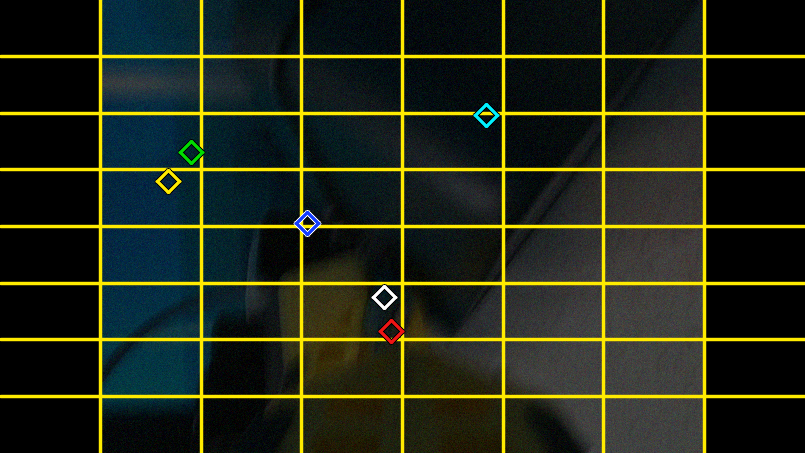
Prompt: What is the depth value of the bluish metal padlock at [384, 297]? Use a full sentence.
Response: The bluish metal padlock at [384, 297] sits 117 mm from the camera.

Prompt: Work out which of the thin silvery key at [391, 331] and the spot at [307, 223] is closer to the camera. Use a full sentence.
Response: Depth-wise, of the thin silvery key at [391, 331] and the spot at [307, 223], the nearer is the thin silvery key at [391, 331].

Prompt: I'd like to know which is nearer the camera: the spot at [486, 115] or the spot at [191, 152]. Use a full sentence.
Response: Of the spot at [486, 115] and the spot at [191, 152], the one in front from the camera's view is the spot at [486, 115].

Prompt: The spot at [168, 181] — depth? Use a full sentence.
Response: The distance from the camera to the spot at [168, 181] is 727 mm.

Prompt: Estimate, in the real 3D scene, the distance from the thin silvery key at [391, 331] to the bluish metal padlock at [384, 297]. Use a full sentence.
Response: From the thin silvery key at [391, 331] to the bluish metal padlock at [384, 297] it is 13 mm.

